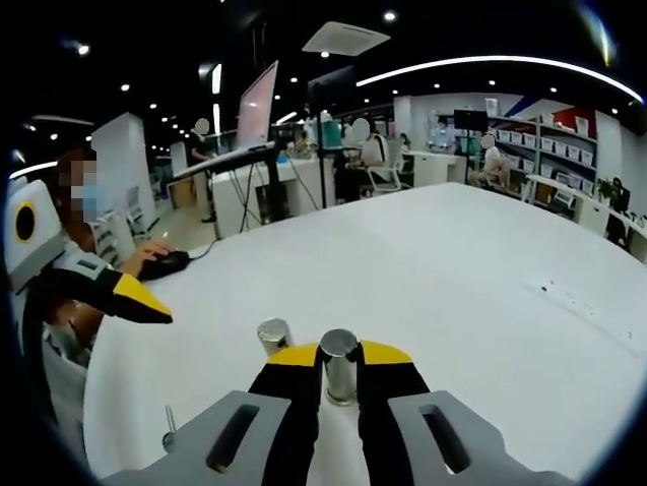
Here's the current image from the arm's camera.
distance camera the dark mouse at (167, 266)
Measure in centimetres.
Somewhere near 30 cm.
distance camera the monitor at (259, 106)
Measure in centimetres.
Somewhere near 50 cm.
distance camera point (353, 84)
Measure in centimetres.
Somewhere near 135 cm.
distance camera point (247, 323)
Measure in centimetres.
Somewhere near 20 cm.
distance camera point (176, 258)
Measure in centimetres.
Somewhere near 31 cm.
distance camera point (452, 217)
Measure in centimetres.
Somewhere near 42 cm.
